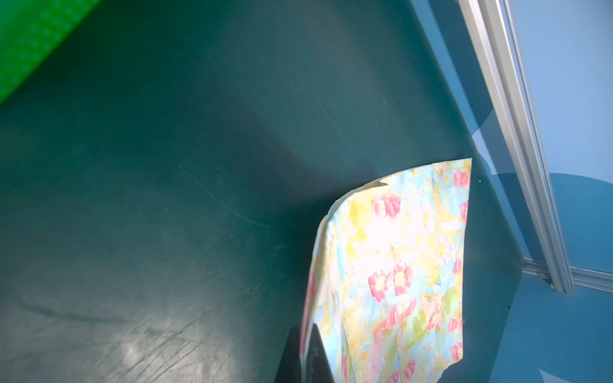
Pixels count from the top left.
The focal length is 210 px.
From the camera, how far is pixel (219, 334)? Answer in cm. A rough figure will do. Digits only.

19

please estimate depth for the cloth near (398, 265)
Answer in cm. A rough figure will do. Digits only.

30

Tell me how far into the scene pixel (278, 91) sits, measured from the camera. Answer in cm. A rough figure will do. Digits only.

20

